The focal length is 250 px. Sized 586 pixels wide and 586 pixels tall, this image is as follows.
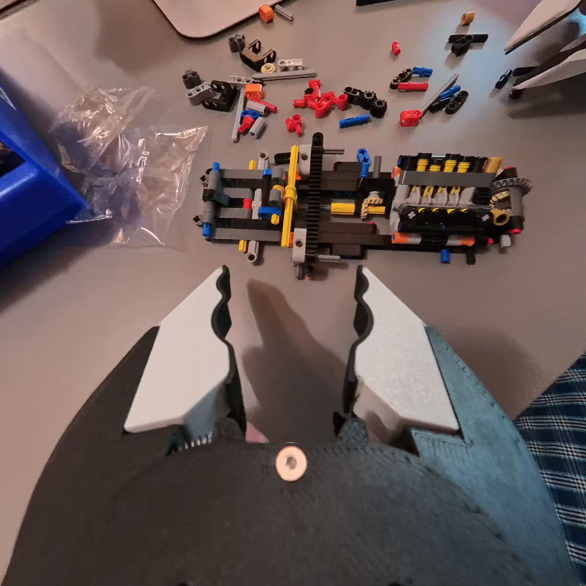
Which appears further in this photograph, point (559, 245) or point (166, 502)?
point (559, 245)

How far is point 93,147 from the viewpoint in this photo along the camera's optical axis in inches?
8.03

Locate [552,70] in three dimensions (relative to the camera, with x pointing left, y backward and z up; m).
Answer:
(-0.167, -0.158, 0.143)

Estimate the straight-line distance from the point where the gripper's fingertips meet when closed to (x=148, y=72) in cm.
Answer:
24.9

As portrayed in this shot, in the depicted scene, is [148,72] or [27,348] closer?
[27,348]

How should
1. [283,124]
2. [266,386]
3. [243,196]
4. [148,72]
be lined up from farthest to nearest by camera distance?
[148,72] → [283,124] → [243,196] → [266,386]

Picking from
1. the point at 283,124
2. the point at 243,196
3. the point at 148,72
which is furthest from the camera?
the point at 148,72

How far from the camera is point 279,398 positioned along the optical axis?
14.9 cm

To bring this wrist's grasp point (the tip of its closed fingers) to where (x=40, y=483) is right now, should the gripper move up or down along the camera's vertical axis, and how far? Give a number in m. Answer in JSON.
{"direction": "down", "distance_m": 0.054}

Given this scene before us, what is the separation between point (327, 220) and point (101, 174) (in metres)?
0.188

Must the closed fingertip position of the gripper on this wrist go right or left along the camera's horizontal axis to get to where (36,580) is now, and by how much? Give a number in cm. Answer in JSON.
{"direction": "left", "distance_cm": 4.1}

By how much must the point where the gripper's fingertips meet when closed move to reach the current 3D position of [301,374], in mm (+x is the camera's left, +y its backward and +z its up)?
(-5, 0, -66)

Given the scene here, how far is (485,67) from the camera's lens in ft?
0.678

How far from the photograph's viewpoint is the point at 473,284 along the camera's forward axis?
160mm

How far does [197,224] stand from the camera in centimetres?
17.1

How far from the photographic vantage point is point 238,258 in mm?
175

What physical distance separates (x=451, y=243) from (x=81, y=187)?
279mm

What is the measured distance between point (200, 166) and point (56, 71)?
0.198 m

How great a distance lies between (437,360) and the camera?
0.249ft

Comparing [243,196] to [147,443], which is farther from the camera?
[243,196]

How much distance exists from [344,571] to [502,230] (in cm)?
18.4

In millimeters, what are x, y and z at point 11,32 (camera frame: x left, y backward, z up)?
(300, -262, 278)

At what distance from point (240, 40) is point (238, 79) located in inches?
1.86

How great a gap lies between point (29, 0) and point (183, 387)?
0.491 metres

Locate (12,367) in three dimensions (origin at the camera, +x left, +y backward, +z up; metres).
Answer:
(0.187, -0.164, -0.049)

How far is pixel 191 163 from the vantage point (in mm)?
189

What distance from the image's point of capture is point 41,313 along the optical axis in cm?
17.3
